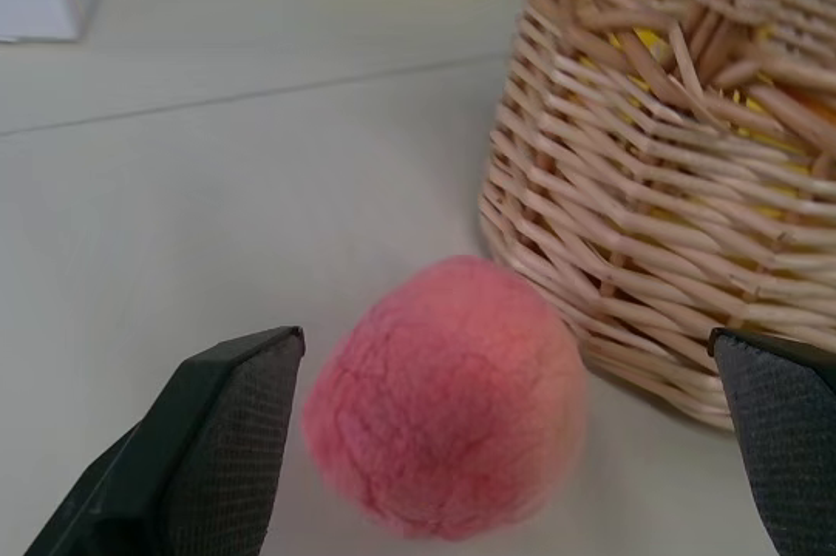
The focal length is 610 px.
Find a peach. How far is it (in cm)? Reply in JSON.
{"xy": [448, 399], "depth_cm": 12.6}
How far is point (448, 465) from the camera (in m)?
0.127
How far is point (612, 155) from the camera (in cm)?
15.6
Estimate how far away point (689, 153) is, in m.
0.142
